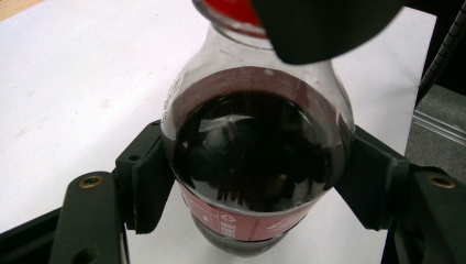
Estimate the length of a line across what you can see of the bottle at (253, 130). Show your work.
Real size ≈ 6.5 cm
Edges: (165, 105), (348, 157)
Size in the image = √((348 − 165)² + (157 − 105)²) = 190 px
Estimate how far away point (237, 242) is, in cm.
10.3
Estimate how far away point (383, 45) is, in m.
0.319
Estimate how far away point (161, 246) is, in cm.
17.4
